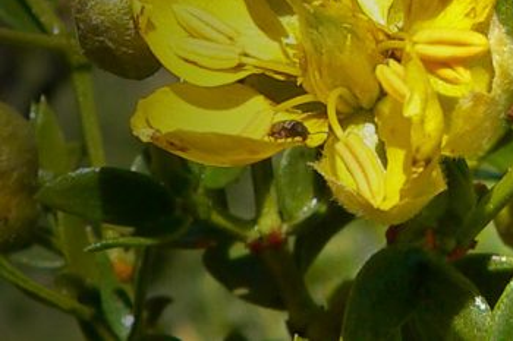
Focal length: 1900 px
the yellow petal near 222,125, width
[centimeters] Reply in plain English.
I'd put it at 0.4 cm.
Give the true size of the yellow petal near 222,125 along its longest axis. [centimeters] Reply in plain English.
That's around 1.0 cm.
